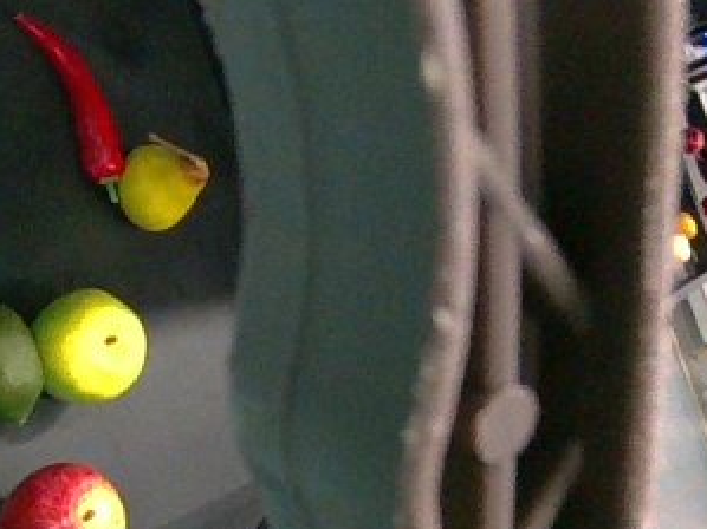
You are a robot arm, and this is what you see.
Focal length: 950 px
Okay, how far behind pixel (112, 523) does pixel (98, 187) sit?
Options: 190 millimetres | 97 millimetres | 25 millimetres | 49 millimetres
190 millimetres
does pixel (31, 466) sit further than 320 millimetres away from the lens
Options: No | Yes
Yes
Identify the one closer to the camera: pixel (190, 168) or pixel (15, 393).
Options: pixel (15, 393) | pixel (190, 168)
pixel (15, 393)
